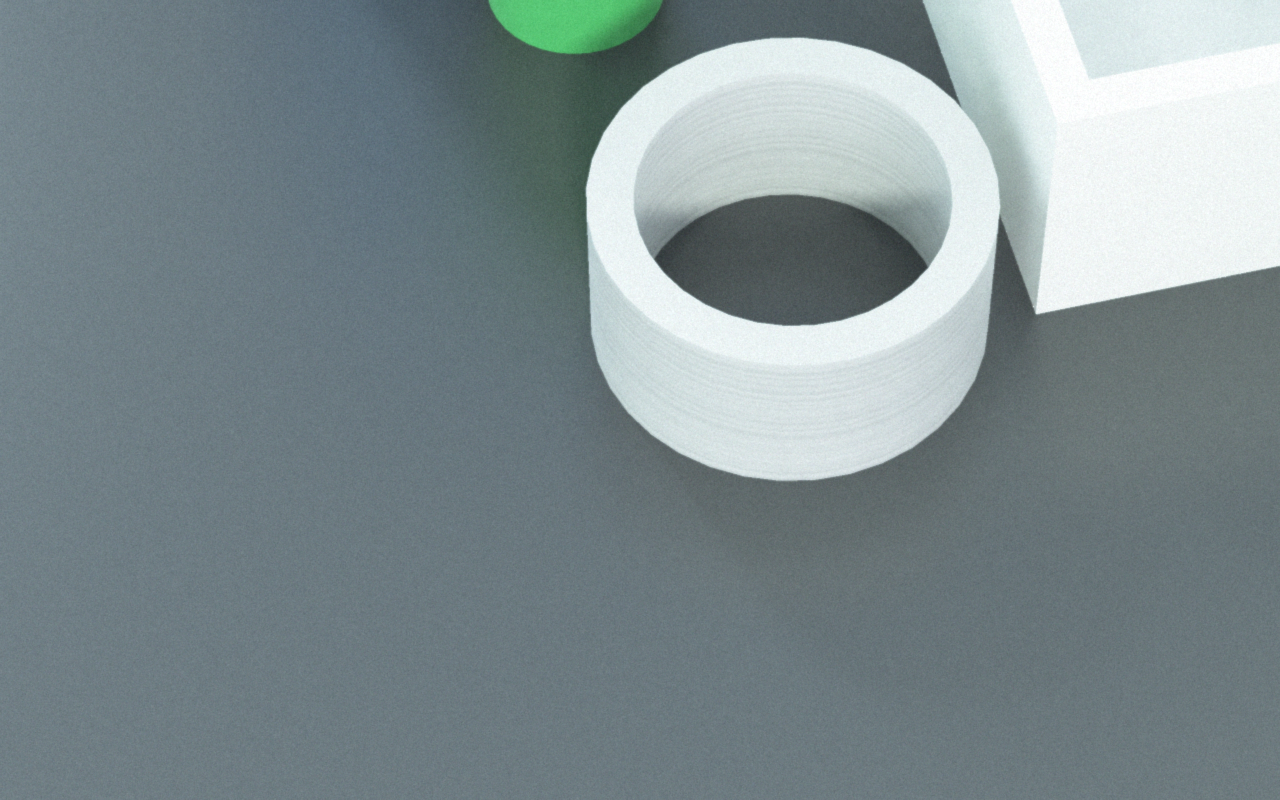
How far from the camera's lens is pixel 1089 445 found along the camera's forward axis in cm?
97.5

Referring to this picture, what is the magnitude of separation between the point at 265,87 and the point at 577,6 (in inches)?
3.32

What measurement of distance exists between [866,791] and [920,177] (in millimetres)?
158

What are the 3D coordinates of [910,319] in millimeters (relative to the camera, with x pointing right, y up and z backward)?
(63, 19, -937)

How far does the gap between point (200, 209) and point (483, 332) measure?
82 mm

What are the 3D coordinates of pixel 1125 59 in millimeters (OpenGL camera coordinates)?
(125, 88, -1039)

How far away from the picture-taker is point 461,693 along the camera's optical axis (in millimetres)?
937

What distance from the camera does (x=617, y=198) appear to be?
959 mm

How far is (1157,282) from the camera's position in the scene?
3.275 feet

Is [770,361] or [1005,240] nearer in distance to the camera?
[770,361]

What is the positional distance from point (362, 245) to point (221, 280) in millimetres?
36

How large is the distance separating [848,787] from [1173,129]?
173 millimetres

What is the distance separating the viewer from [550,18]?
1.03m

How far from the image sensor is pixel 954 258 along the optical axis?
0.95 metres

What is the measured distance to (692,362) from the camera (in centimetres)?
94.1

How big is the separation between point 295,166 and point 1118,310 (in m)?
0.21

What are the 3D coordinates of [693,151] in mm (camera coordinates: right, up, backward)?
(13, 61, -992)

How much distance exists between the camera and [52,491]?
97.1cm

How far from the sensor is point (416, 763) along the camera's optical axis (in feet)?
3.04
